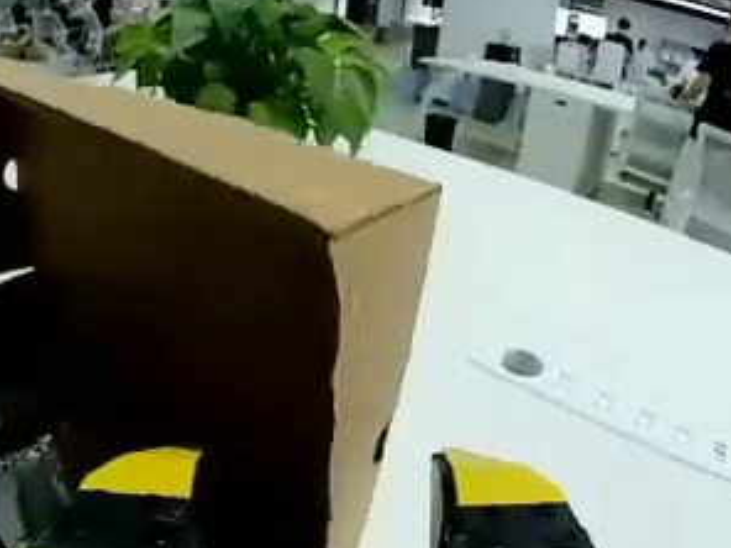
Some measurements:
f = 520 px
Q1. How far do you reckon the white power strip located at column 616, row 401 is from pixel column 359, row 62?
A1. 495mm

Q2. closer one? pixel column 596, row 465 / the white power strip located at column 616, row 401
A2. pixel column 596, row 465

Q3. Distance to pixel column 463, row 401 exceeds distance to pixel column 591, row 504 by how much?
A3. 91mm

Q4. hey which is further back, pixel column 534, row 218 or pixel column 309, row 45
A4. pixel column 534, row 218

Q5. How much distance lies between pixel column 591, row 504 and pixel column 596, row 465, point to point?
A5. 42mm

